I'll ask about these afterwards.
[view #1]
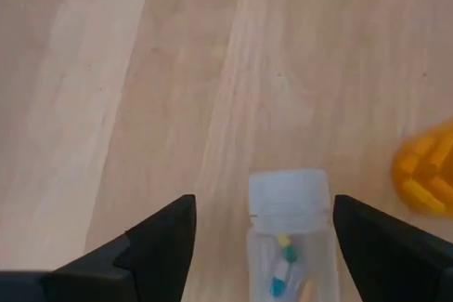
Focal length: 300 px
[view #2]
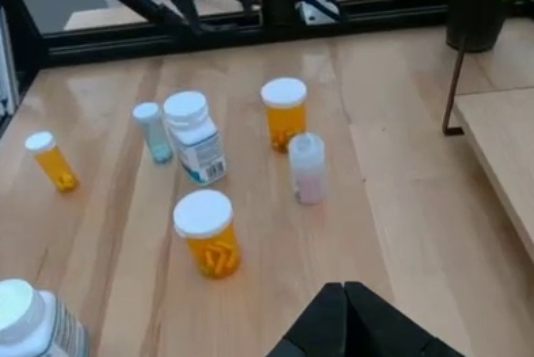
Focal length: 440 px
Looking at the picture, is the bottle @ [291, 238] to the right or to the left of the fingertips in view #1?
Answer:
Right
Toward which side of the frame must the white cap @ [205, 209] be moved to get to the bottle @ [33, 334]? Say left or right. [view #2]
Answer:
Left
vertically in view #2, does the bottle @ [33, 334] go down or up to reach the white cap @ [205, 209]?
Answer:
Up
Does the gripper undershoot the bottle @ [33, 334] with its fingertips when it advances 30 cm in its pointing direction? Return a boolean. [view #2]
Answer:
False
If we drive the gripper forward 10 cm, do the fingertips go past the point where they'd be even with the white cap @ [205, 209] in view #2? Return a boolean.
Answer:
False
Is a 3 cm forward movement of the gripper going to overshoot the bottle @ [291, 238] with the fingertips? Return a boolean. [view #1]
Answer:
True
